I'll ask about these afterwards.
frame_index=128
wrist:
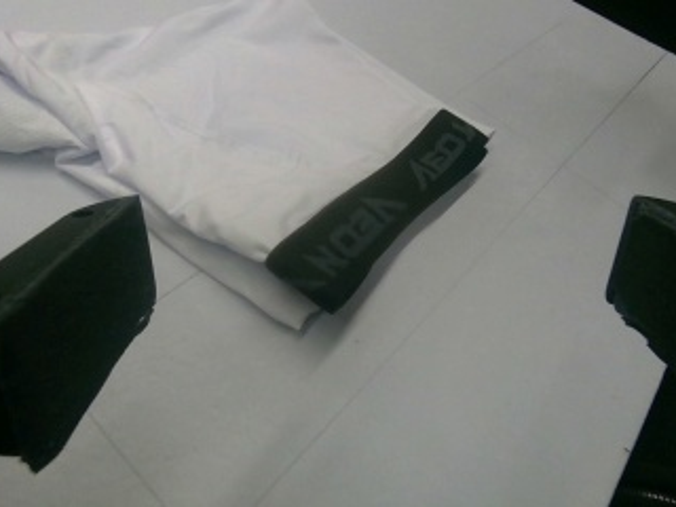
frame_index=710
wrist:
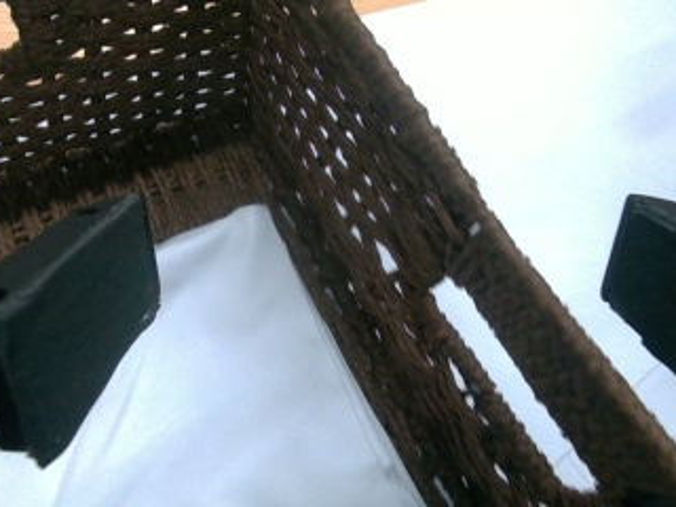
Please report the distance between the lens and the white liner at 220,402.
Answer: 18 centimeters
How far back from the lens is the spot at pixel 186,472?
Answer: 17 centimeters
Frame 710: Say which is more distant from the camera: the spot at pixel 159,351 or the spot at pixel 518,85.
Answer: The spot at pixel 518,85
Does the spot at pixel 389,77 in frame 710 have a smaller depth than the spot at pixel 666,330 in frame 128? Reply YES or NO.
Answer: NO
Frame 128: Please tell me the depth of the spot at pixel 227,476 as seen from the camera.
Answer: 17 centimeters
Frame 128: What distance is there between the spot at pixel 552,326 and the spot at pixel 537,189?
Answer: 10 centimeters
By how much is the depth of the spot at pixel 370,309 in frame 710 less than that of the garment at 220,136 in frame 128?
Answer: 7 centimeters
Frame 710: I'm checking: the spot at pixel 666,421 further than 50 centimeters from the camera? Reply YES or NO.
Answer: NO
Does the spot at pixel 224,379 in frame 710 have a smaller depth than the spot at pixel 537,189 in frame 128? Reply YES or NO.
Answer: YES
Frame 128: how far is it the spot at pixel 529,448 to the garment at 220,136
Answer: 22 centimeters
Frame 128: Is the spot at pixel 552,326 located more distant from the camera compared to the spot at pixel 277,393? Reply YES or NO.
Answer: YES
